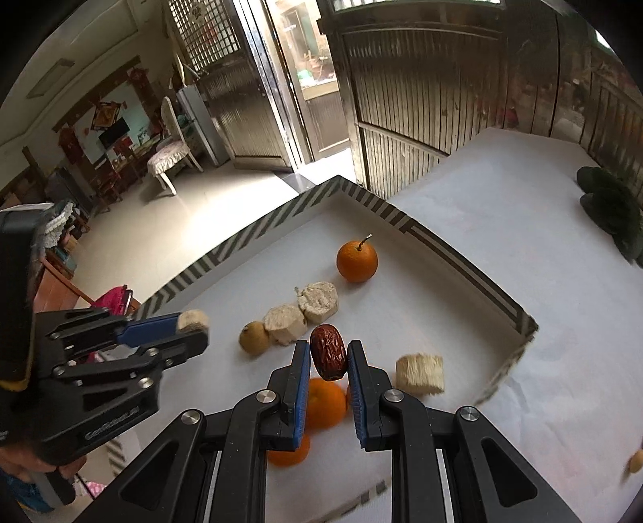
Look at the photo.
Q1. From this vantage point, how far off is the oranges @ [324, 402]? Tell me briefly.
A1. About 128 mm from the camera.

Q2. What distance is there between the spot at pixel [339, 284] and the dried date @ [328, 352]? Tell me briefly.
A2. Straight line: 94 mm.

Q3. How distant is the oranges @ [324, 402] from the striped-rimmed tray @ [257, 233]? Tell me briefly.
A3. My estimate is 161 mm.

Q4. The dried date @ [328, 352] is less than 200 mm from camera, true? True or false?
A4. True.

Q5. Depth estimate for the spot at pixel [346, 160], please. Tell me briefly.
A5. I'd estimate 1753 mm.

Q6. The striped-rimmed tray @ [257, 233] and the spot at pixel [163, 168]: which of them is farther from the lens? Tell me briefly.
A6. My answer is the spot at pixel [163, 168].

Q7. For this image, is the spot at pixel [310, 384] less than 68 mm away from the camera? True or false?
A7. False.

